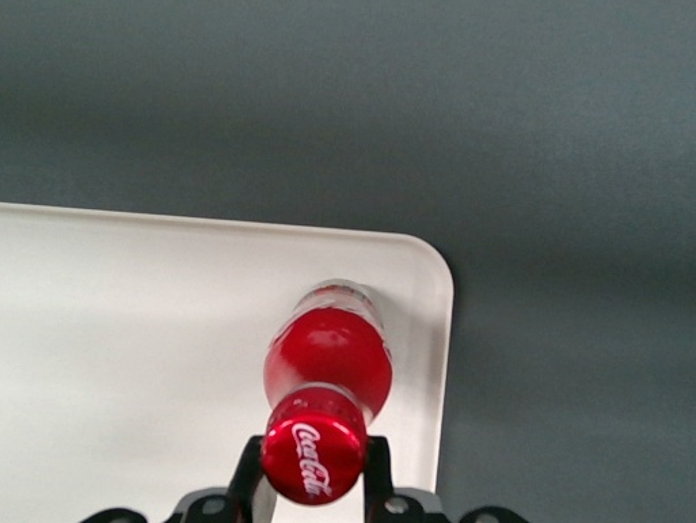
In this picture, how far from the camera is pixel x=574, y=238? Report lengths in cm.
32.4cm.
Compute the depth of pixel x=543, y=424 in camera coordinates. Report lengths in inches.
12.6in.
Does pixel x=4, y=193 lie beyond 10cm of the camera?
Yes.
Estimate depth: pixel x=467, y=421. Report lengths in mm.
322mm.
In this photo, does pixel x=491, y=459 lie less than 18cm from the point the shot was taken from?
No.
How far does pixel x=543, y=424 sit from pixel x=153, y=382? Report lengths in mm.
247mm.
